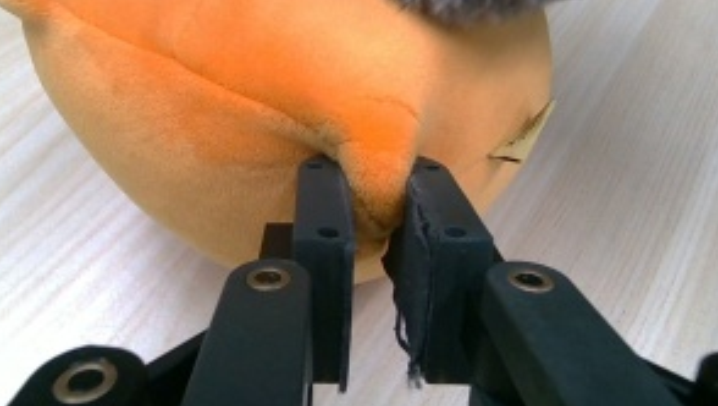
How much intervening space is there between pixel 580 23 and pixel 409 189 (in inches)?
8.19

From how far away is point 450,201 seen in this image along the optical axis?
86 millimetres

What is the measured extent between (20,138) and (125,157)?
0.133 metres

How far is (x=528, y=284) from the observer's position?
0.073 m

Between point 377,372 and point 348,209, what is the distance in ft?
0.322

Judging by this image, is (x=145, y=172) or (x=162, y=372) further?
(x=145, y=172)

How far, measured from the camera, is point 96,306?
168 millimetres

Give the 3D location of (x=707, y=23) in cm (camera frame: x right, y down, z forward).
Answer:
(16.7, -8.7, 26.1)

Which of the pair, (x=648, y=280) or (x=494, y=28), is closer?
(x=494, y=28)

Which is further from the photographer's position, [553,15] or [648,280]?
[553,15]

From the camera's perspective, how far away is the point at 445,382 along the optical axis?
83 millimetres

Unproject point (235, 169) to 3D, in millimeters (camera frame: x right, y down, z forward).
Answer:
(-23, -6, 96)

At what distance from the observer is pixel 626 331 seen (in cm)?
18.0

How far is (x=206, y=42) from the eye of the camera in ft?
0.286

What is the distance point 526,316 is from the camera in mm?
66

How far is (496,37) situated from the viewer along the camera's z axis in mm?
112

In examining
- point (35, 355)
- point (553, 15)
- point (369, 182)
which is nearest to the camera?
point (369, 182)

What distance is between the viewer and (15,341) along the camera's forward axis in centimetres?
16.0

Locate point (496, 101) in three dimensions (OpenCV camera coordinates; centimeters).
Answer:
(2.9, -2.2, 11.4)

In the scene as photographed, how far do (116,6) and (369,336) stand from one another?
12.2 cm

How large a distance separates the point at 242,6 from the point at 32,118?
0.517 feet

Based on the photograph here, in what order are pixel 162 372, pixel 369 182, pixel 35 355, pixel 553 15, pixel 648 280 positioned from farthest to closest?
pixel 553 15, pixel 648 280, pixel 35 355, pixel 369 182, pixel 162 372

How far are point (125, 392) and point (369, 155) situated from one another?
51 mm
